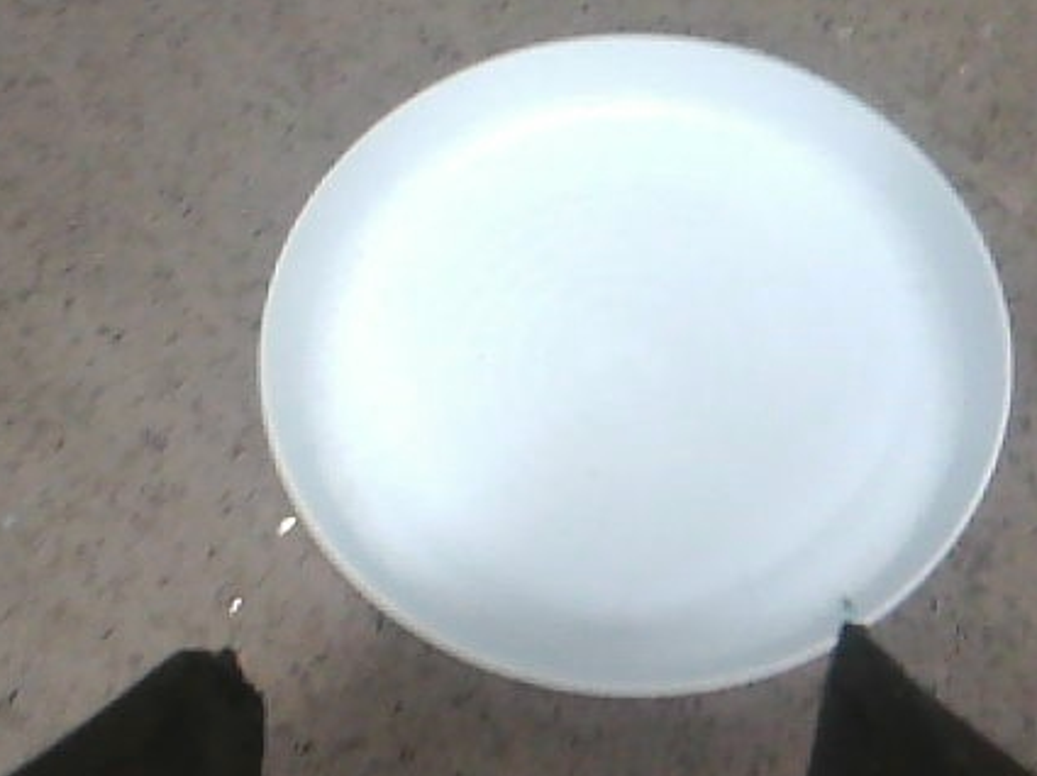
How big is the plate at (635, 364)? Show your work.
Actual span ≈ 18.1 cm
Edge pixels: (262, 364), (1008, 364)
Apparent span = 1008 − 262 = 746 px
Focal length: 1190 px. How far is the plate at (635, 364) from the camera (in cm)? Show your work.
Distance from the camera = focal length × actual span / apparent span = 1190 × 18.1 / 746 = 28.9 cm
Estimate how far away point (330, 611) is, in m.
0.294
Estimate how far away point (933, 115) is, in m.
0.335
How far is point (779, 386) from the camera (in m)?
0.304
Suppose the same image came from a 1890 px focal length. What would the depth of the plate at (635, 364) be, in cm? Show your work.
Distance from the camera = focal length × actual span / apparent span = 1890 × 18.1 / 746 = 45.9 cm
